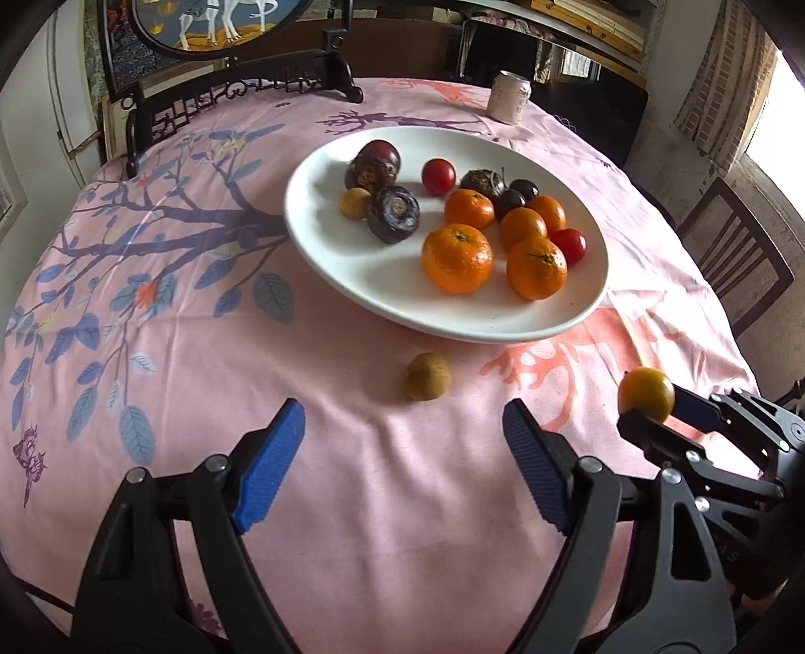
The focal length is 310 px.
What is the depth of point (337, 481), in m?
0.132
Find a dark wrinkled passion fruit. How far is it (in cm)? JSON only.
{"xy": [392, 210], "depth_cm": 19.8}
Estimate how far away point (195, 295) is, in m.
0.180
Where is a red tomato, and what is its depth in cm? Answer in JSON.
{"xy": [437, 173], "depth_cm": 23.7}
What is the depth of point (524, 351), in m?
0.185
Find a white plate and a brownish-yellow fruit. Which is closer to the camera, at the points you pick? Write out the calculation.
White plate: pixel (384, 277), depth ≈ 19.5 cm
Brownish-yellow fruit: pixel (428, 376), depth ≈ 15.0 cm
Comparison: 15.0 < 19.5
Answer: brownish-yellow fruit
